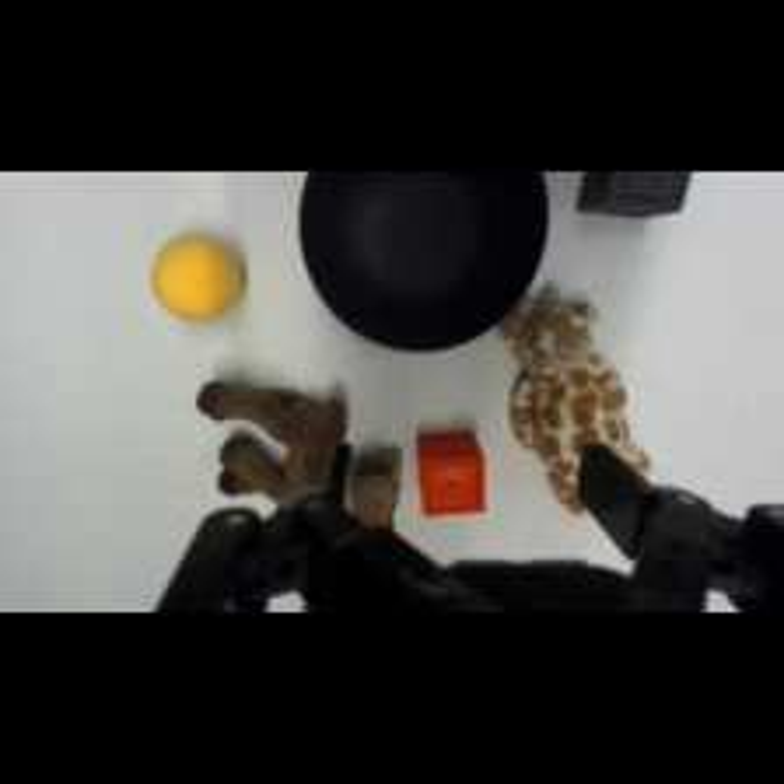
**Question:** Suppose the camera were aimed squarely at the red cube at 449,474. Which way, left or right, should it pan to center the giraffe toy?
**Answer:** right

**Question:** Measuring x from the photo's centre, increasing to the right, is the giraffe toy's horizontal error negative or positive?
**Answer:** positive

